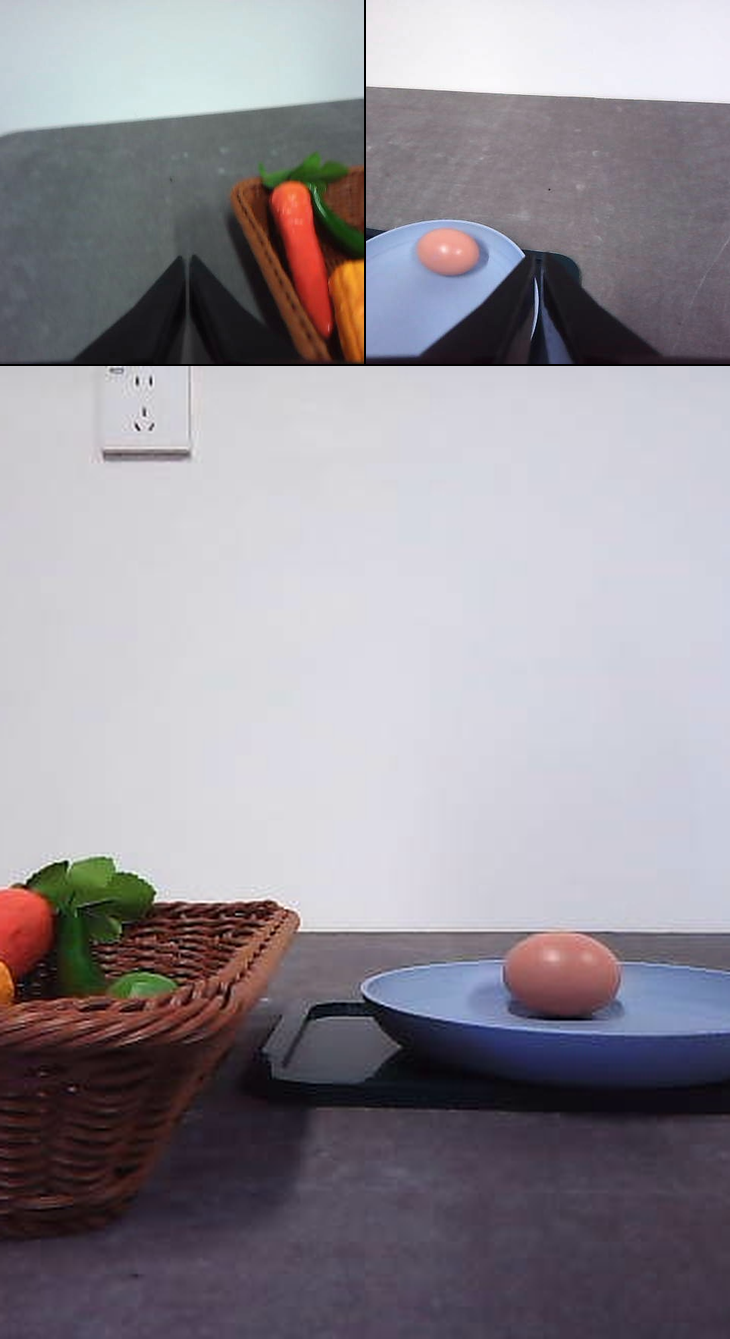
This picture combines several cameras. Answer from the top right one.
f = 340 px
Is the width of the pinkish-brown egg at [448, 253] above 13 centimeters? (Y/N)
N
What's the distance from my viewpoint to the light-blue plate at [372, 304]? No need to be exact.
31 centimeters
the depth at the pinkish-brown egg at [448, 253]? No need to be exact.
31 centimeters
